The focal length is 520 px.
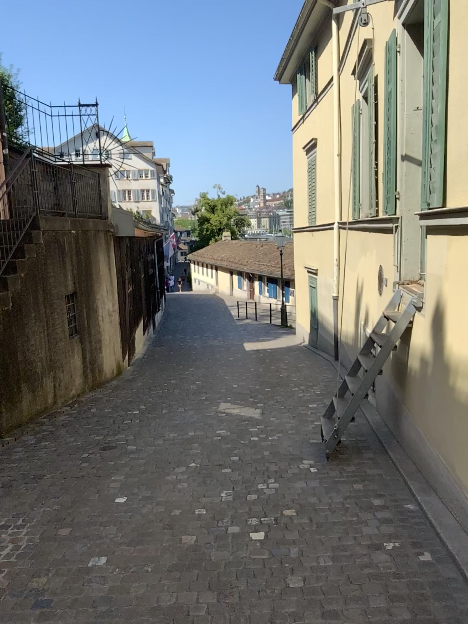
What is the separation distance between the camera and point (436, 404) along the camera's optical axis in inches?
139

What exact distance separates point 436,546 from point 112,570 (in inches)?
70.6

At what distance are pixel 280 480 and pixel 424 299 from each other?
1.75 m

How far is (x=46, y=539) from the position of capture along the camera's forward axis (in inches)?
130

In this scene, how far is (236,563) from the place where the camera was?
2838 millimetres

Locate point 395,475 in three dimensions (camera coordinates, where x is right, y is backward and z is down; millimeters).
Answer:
(1224, -3980, 1264)

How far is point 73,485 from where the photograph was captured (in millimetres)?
4246

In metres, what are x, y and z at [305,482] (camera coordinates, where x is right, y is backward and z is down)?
(0.53, -3.97, 1.32)

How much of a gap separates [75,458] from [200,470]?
1360 millimetres

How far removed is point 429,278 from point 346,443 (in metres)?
1.84

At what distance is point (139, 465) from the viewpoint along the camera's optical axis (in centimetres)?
460

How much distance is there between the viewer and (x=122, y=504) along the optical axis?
3.76m

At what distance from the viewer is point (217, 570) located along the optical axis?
2.77 meters

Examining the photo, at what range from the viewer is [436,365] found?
11.5 feet

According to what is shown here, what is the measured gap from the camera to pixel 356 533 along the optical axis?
3.08 metres

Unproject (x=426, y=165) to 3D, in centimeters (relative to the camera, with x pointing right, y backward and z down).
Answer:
(130, -353, -98)
